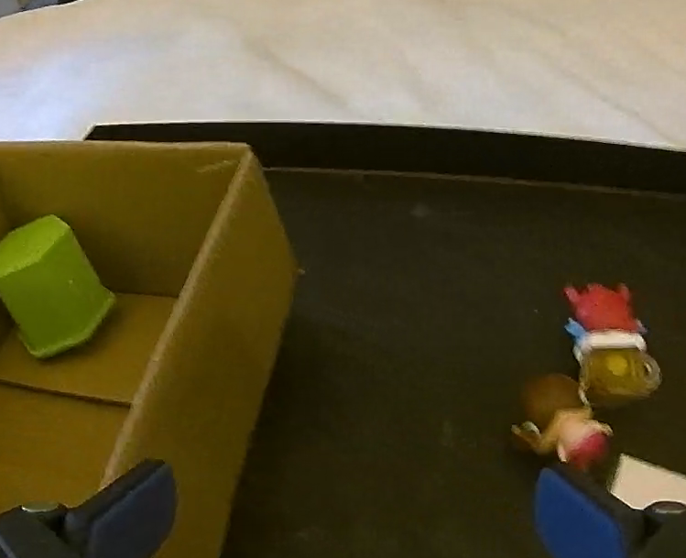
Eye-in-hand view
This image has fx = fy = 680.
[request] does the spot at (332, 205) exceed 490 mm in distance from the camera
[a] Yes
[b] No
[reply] b
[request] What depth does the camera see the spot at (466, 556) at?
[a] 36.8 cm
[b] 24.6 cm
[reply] b
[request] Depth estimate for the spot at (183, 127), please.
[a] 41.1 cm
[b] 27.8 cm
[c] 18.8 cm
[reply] a
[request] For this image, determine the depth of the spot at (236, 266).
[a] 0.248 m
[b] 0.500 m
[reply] a
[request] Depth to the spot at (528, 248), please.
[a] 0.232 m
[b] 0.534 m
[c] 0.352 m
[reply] c
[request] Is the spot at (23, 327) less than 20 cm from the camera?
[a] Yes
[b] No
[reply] b
